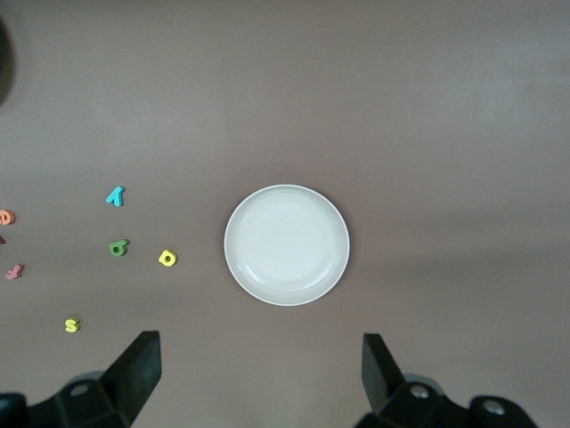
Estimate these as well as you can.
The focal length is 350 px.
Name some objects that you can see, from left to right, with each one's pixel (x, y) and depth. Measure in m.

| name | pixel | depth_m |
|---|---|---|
| yellow letter | [72, 325] | 0.611 |
| yellow letter | [167, 258] | 0.587 |
| white plate | [285, 244] | 0.566 |

